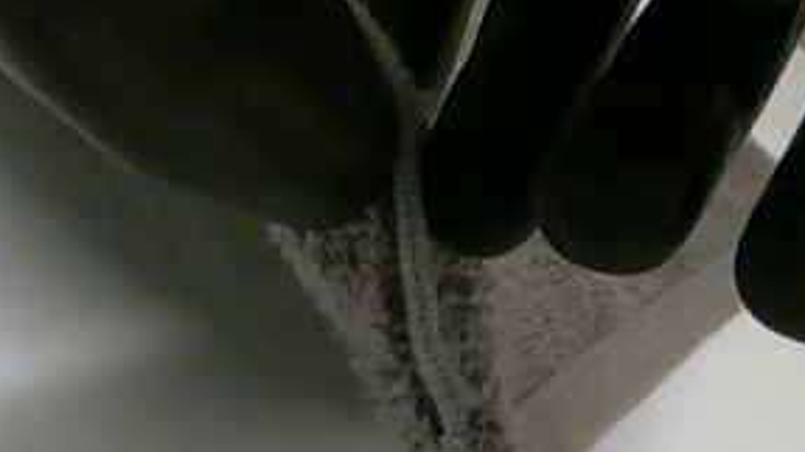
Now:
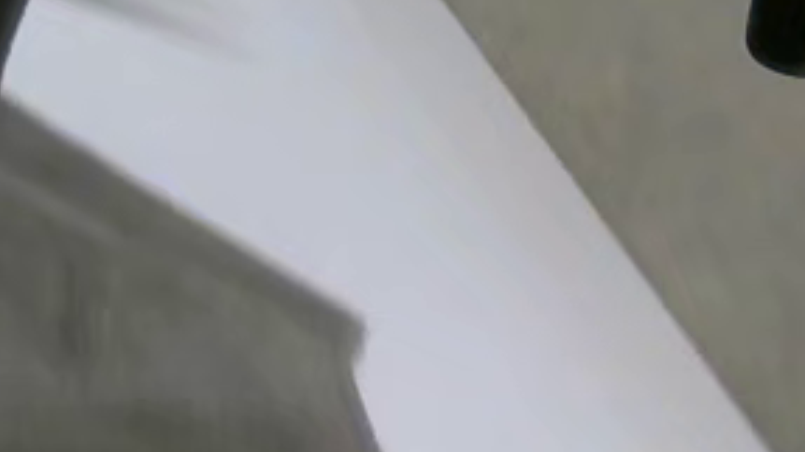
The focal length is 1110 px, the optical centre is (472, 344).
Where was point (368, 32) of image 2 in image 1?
out of view
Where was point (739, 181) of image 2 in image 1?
out of view
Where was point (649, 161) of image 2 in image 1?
out of view
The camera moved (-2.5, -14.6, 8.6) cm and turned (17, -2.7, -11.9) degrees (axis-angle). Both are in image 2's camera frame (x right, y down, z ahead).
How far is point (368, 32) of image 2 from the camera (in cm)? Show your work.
Same point in image 1: out of view, so can't triangulate
Estimated depth ≈ 68.5 cm
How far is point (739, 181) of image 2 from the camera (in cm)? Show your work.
Same point in image 1: out of view, so can't triangulate
Estimated depth ≈ 71.2 cm
